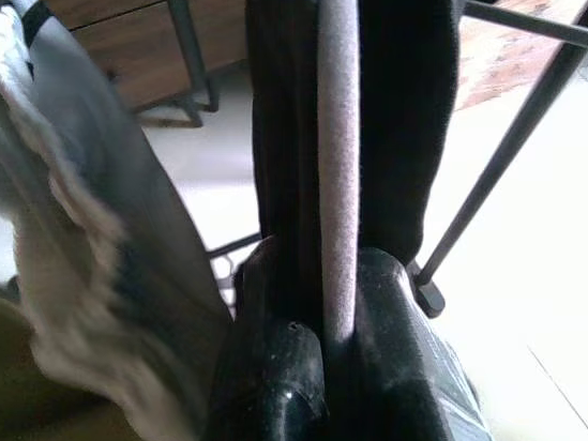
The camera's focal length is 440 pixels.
Q1. What's the depth of point 312,259 in this frame? Tell me briefly.
A1. About 0.067 meters.

Q2. distance camera point 553,414
Tell me briefly.
A2. Close to 0.723 meters.

Q3. What is the distance between the camera and point 327,230? Answer in a sentence.
A3. It's roughly 0.061 meters from the lens.

